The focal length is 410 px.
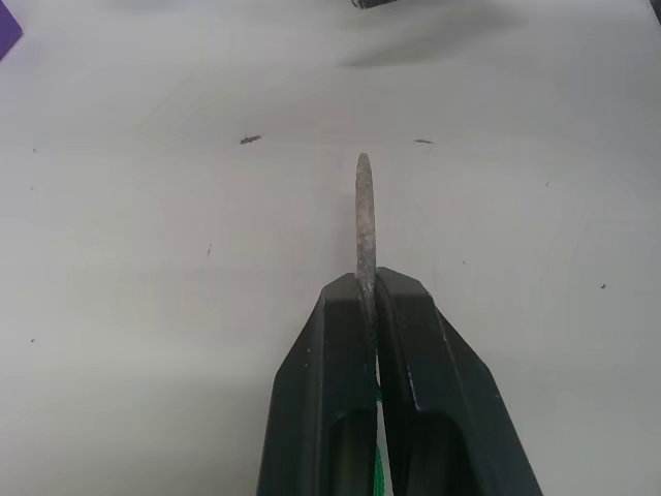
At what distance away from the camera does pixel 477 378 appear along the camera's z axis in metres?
0.063

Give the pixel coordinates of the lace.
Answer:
(364,212)

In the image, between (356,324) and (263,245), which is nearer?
(356,324)

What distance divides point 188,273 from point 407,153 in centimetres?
8.2

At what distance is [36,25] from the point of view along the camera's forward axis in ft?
0.636

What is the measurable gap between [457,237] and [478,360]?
0.064 meters

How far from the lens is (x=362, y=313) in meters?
0.073

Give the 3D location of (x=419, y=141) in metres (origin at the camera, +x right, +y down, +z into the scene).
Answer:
(0.032, -0.037, 0.144)

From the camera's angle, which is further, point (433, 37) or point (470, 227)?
point (433, 37)

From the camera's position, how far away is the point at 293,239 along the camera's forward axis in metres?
0.125

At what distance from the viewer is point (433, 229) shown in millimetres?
125

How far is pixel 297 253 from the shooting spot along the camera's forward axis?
12.2cm

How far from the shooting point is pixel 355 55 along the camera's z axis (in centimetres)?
16.9

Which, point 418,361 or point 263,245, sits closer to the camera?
point 418,361

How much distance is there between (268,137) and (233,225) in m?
0.038

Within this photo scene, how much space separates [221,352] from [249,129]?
0.272ft

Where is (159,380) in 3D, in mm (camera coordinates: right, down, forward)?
(-45, 35, 106)

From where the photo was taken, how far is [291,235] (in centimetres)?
12.6
